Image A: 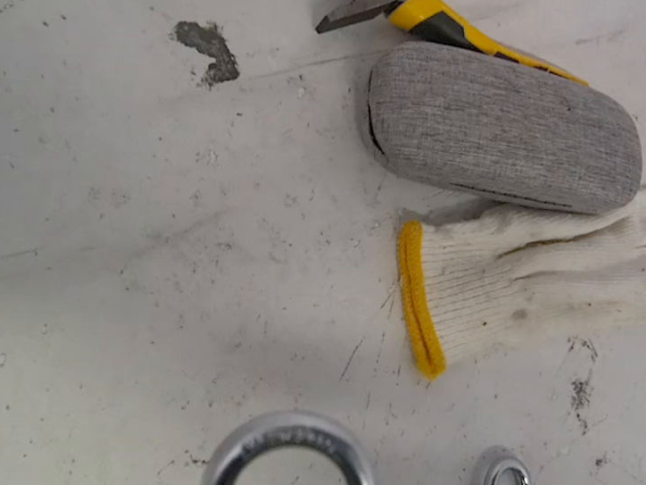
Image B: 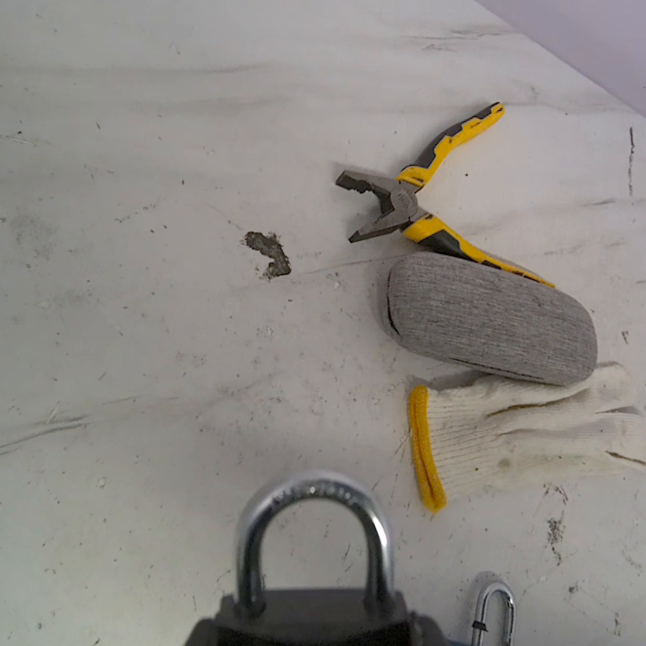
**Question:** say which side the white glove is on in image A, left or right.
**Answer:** right

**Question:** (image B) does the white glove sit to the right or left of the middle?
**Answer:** right

